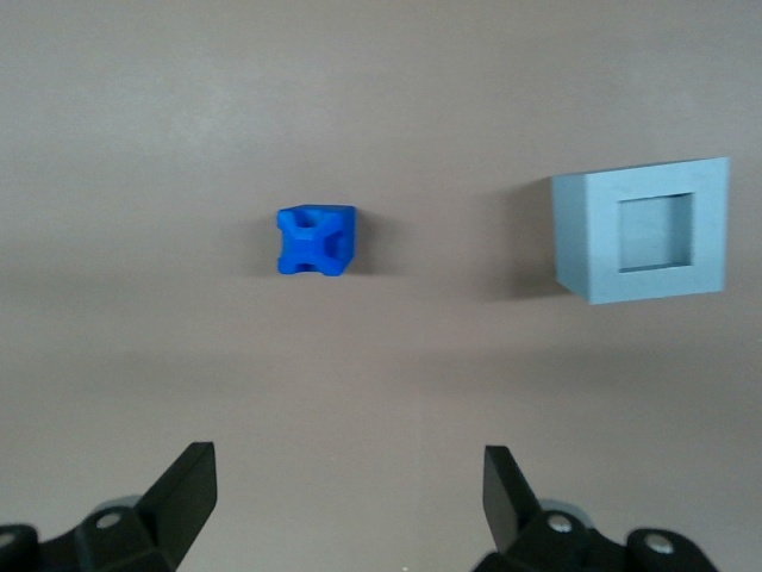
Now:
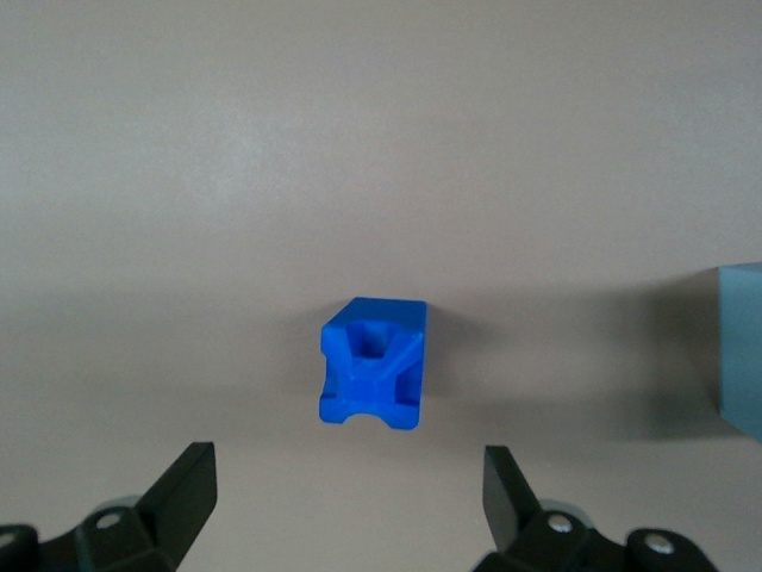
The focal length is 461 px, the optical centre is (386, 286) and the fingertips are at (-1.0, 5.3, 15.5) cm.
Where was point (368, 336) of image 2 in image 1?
[308, 217]
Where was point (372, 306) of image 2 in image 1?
[313, 206]
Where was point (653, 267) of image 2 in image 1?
[506, 177]
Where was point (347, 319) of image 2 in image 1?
[294, 209]
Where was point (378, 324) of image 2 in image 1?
[314, 211]
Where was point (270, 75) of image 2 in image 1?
[235, 41]
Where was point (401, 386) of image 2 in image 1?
[330, 247]
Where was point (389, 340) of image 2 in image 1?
[321, 218]
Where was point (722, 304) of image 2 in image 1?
[553, 202]
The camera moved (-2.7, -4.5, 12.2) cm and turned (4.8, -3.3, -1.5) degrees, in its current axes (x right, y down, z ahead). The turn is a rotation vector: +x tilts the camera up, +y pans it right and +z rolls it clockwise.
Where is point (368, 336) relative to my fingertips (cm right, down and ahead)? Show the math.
Same point in image 1: (308, 217)
Lens distortion: small
With the camera's turn undone = (308, 217) rotated by (-4.8, 3.3, 1.5) degrees = (337, 255)
Disparity in y = 255 − 336 = -81 px
Pixels from centre = 255 − 286 = -31 px
Depth = (focal length × move down − pixels from centre × move ahead) ÷ disparity = (461 × (-4.5) − (-31) × 12.2) ÷ (-81) = (-2074.5 − (-378.2)) ÷ (-81) = -1696.3 ÷ (-81) = 20.9 cm
Right of the camera = (x − centre x) × depth ÷ focal length = (368 − 386) × 20.9 ÷ 461 = -0.8 cm
Down from the camera = (y − centre y) × depth ÷ focal length = (336 − 286) × 20.9 ÷ 461 = 2.3 cm
From the fingertips = (right, down, depth) − fingertips = (-0.8, 2.3, 20.9) − (-1.0, 5.3, 15.5) = (0.2, -3.0, 5.4) cm
Would the fingertips close on that exact spot? no
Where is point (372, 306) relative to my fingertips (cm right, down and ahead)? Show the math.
Same point in image 1: (313, 206)
Lens distortion: small
With the camera's turn undone = (313, 206) rotated by (-4.8, 3.3, 1.5) degrees = (342, 244)
Disparity in y = 244 − 306 = -62 px
Pixels from centre = 244 − 286 = -42 px
Depth = (focal length × move down − pixels from centre × move ahead) ÷ disparity = (461 × (-4.5) − (-42) × 12.2) ÷ (-62) = (-2074.5 − (-512.4)) ÷ (-62) = -1562.1 ÷ (-62) = 25.2 cm
Right of the camera = (x − centre x) × depth ÷ focal length = (372 − 386) × 25.2 ÷ 461 = -0.8 cm
Down from the camera = (y − centre y) × depth ÷ focal length = (306 − 286) × 25.2 ÷ 461 = 1.1 cm
From the fingertips = (right, down, depth) − fingertips = (-0.8, 1.1, 25.2) − (-1.0, 5.3, 15.5) = (0.2, -4.2, 9.7) cm
Would the fingertips close on that exact spot? no
